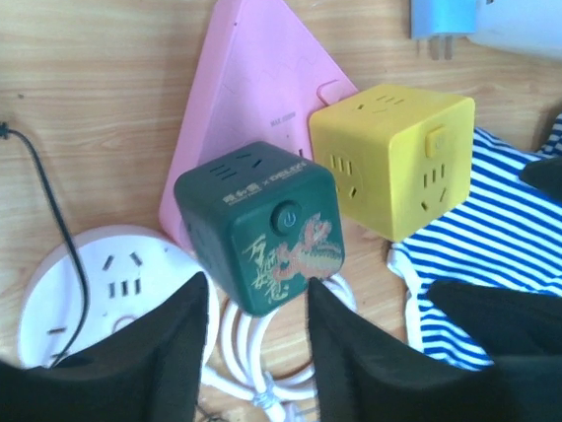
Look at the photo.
For a grab at the centre of this view, which way should the robot correct to get the round white socket hub, right or left? Answer in JSON.
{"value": "left"}

If you ran np.fliplr on the photo, which side would the yellow cube at (392, 133) appear on, left or right? Answer in JSON.
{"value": "left"}

If you swept your eyes up from the bottom edge of the picture, which of the round white socket hub or the yellow cube at (392, 133) would you come to first? Answer in JSON.
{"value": "the round white socket hub"}

Trimming the picture from its left side, which would disappear sooner: the round white socket hub or the yellow cube at (392, 133)? Answer in JSON.
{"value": "the round white socket hub"}

